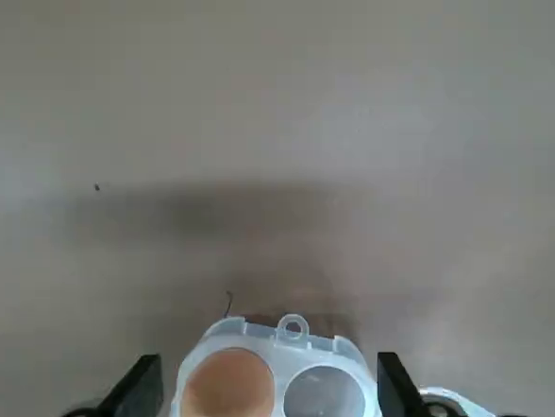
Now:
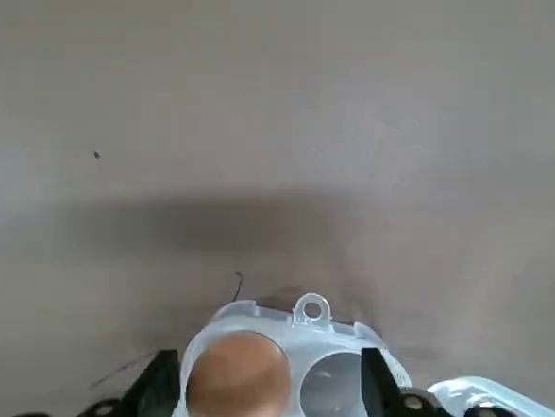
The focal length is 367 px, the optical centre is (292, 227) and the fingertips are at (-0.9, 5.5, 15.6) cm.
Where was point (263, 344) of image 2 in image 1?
[250, 359]
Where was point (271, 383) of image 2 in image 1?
[256, 394]
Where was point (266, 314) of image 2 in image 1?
[252, 333]
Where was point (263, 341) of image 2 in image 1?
[250, 357]
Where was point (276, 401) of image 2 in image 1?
[260, 411]
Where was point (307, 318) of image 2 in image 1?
[288, 336]
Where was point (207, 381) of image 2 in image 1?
[198, 395]
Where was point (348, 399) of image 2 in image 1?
[330, 405]
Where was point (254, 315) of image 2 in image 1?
[242, 333]
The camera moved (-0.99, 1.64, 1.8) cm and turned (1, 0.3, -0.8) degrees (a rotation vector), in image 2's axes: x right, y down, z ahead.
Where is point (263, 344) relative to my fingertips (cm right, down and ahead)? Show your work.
Match in image 1: (250, 359)
Lens distortion: small
With the camera's turn undone = (250, 359) rotated by (-1, -0.3, 0.8) degrees = (246, 366)
Parallax in y = 366 - 344 = 22 px
Pixels from centre = 366 - 227 = 139 px
Depth = (focal length · move down - pixels from centre · move ahead) / parallax = (367 · 1.64 - 139 · 1.8) / 22 = (601.88 - 250.2) / 22 = 351.68 / 22 = 16.0 cm
Right of the camera = (x - centre x) · depth / focal length = (263 - 292) · 16.0 / 367 = -1.3 cm
Down from the camera = (y - centre y) · depth / focal length = (344 - 227) · 16.0 / 367 = 5.1 cm
Offset = (right, down, depth) - fingertips = (-1.3, 5.1, 16.0) - (-0.9, 5.5, 15.6) = (-0.4, -0.4, 0.4) cm
If I closed now, would that point be between the fingertips? yes
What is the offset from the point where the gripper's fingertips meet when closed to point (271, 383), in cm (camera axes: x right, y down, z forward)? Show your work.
Match in image 1: (256, 394)
Lens distortion: small
With the camera's turn undone = (256, 394) rotated by (-1, -0.3, 0.8) degrees = (251, 401)
Parallax in x = 251 - 271 = -20 px
Pixels from centre = 251 - 292 = -41 px
Depth = (focal length · move right - pixels from centre · move ahead) / parallax = (367 · (-0.99) - (-41) · 1.8) / (-20) = (-363.33 - (-73.8)) / (-20) = -289.53 / (-20) = 14.5 cm
Right of the camera = (x - centre x) · depth / focal length = (271 - 292) · 14.5 / 367 = -0.8 cm
Down from the camera = (y - centre y) · depth / focal length = (383 - 227) · 14.5 / 367 = 6.2 cm
Offset = (right, down, depth) - fingertips = (-0.8, 6.2, 14.5) - (-0.9, 5.5, 15.6) = (0.1, 0.7, -1.1) cm
If I closed now, would that point be between the fingertips? yes
